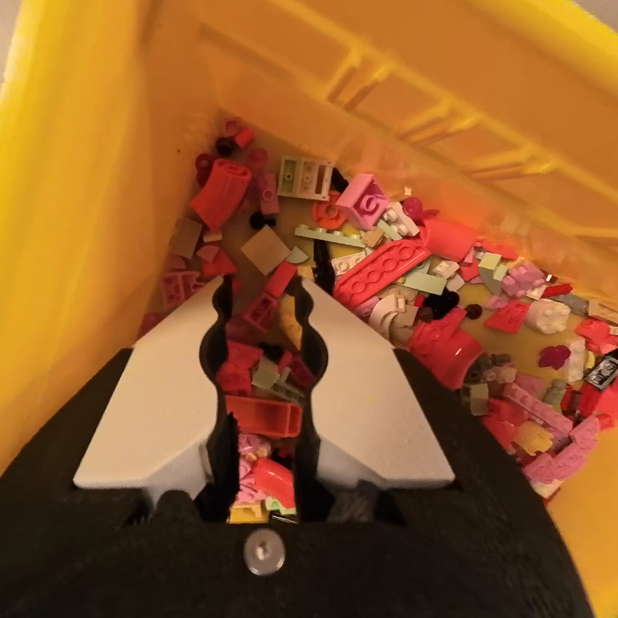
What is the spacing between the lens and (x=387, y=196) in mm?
151

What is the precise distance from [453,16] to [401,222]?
0.304ft

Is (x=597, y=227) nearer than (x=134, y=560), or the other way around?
(x=134, y=560)

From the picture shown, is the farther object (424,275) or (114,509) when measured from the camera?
(424,275)

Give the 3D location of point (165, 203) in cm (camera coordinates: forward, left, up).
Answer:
(12.1, 5.3, 3.8)

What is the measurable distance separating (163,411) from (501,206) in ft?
0.41

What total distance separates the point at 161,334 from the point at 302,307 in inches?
2.11

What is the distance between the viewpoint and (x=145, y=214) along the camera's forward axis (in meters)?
0.11

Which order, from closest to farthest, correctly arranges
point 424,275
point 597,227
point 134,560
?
1. point 134,560
2. point 597,227
3. point 424,275

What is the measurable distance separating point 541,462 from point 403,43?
0.702 ft

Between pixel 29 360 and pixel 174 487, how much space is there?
0.157 ft

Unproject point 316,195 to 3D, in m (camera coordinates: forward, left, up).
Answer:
(0.148, -0.002, 0.048)

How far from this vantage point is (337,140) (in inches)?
4.88

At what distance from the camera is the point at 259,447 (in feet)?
0.57

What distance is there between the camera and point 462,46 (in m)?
0.07

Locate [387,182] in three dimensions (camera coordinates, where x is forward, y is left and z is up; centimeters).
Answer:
(14.4, -3.0, 5.0)

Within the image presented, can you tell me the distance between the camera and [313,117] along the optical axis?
11.5 cm

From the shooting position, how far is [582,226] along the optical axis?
119 mm

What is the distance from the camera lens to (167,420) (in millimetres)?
71

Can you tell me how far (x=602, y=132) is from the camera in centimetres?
7.5

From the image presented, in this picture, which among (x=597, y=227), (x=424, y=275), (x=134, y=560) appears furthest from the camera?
(x=424, y=275)
